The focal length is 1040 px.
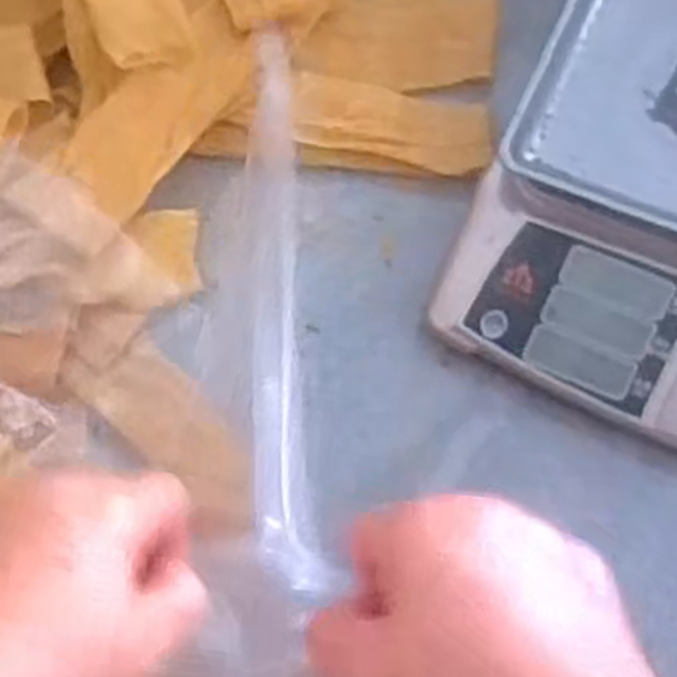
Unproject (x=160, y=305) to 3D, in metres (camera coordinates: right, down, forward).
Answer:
(-0.129, -0.024, 0.741)

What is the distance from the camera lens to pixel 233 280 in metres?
0.80

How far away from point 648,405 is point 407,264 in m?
0.20

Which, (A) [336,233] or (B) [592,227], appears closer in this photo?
(B) [592,227]

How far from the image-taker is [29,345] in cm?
71.9

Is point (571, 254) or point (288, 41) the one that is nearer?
point (571, 254)

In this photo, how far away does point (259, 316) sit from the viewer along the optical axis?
0.80m

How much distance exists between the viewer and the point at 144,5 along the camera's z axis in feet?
2.63

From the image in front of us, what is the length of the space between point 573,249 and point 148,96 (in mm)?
330

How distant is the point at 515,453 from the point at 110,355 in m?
0.30

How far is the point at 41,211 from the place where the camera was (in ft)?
2.37

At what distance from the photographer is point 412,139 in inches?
33.04

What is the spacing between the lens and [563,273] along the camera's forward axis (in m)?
0.75

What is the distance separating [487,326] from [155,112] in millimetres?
293

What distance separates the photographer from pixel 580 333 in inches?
29.50

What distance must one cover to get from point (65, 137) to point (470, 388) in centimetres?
35.3

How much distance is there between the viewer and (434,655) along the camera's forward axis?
29.9 centimetres

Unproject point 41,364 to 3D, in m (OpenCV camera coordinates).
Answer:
(-0.211, 0.018, 0.719)

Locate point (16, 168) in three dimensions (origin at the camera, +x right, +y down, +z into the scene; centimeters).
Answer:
(-23.5, -12.4, 73.8)

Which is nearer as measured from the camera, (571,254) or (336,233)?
(571,254)

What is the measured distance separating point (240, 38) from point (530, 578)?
60.3 cm
